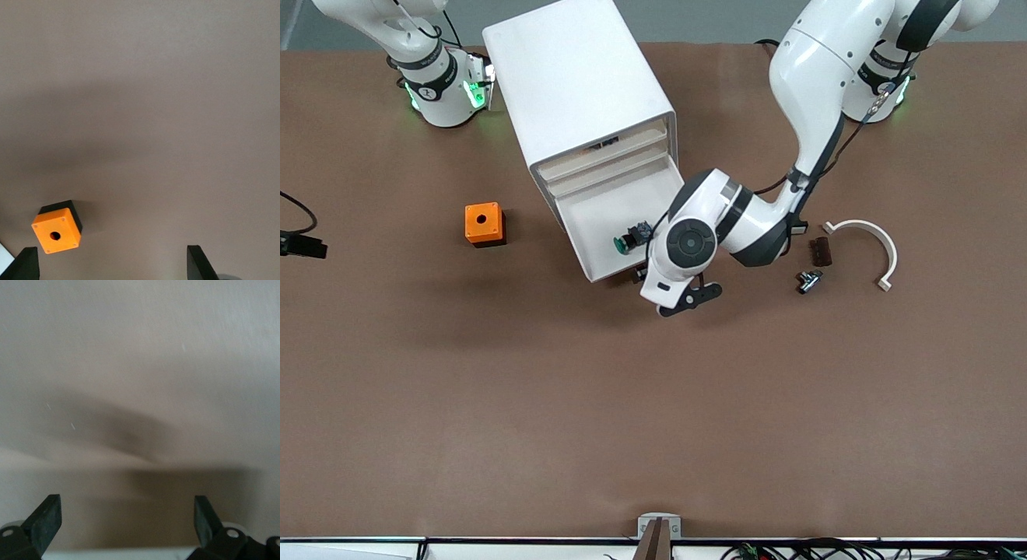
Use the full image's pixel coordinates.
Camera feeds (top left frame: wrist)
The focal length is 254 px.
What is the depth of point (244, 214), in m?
0.56
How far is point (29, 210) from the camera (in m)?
0.56
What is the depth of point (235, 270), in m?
0.63
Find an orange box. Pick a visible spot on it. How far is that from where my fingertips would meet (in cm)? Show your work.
Where the fingertips would meet: pixel (113, 249), depth ≈ 16.4 cm
Orange box: pixel (57, 228), depth ≈ 49.8 cm
Forward = object depth - fingertip depth = 49.8 - 16.4 = 33.4 cm
Right of the fingertips ≈ -13.2 cm
Down from the fingertips ≈ 8.0 cm
Straight-line distance = √(forward² + right² + down²) = √(33.4² + (-13.2)² + 8.0²) = 36.8 cm
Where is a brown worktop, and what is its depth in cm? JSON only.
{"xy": [180, 98], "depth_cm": 46.7}
